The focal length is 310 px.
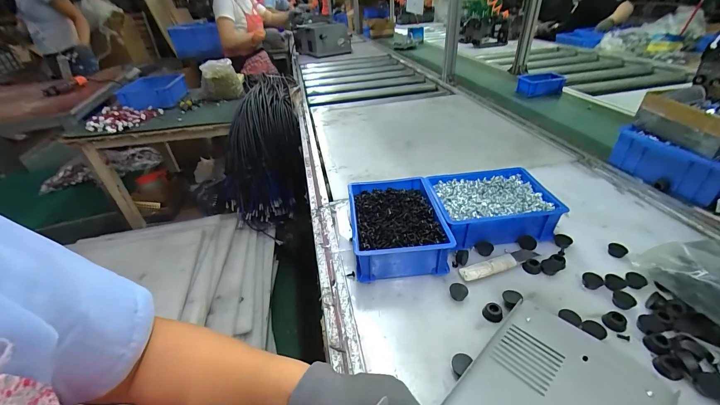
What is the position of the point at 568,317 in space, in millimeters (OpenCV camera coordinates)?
(261, 143, 383)

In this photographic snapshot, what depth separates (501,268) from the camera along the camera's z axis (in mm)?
464

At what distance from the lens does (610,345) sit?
35.3cm

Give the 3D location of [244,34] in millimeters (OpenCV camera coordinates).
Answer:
(-603, -876, 1601)

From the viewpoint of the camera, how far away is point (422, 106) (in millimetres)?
1059

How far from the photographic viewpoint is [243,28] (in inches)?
61.81

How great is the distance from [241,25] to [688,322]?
188.0 cm

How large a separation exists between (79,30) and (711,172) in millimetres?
2747

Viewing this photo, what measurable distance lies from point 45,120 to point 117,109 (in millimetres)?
255

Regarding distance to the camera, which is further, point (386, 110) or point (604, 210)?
point (386, 110)

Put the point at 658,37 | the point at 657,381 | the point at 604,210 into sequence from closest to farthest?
the point at 657,381 < the point at 604,210 < the point at 658,37

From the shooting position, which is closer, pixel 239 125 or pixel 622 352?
pixel 622 352

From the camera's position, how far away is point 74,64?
172.6 cm

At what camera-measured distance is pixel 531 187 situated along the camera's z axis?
21.61 inches

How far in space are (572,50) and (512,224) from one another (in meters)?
1.835

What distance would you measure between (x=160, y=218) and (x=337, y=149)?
92.6cm

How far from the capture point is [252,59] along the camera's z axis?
1.686 m

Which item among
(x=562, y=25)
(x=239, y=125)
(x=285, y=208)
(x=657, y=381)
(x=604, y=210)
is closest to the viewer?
(x=657, y=381)

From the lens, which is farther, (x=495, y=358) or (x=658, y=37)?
(x=658, y=37)

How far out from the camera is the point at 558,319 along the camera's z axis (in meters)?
0.383

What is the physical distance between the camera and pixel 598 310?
39.8 cm

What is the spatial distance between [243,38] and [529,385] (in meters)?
1.867

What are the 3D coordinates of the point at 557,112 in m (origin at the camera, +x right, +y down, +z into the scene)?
(0.705, -0.320, 1.094)
